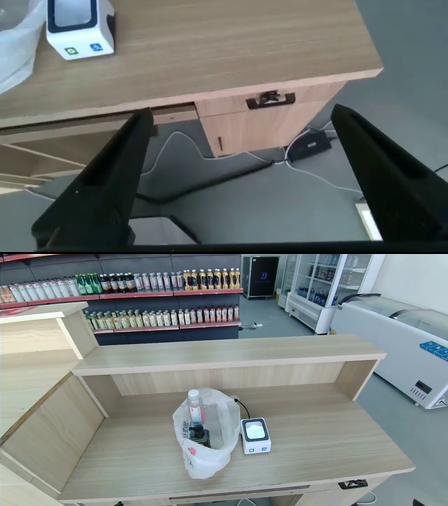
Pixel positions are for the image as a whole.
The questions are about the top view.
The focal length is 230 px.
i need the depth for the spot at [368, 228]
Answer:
Approx. 0.943 m.
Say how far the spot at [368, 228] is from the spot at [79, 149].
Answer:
Approx. 1.206 m.
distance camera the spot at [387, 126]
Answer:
Approx. 1.124 m.
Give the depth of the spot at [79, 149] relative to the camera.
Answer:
Approx. 0.870 m.
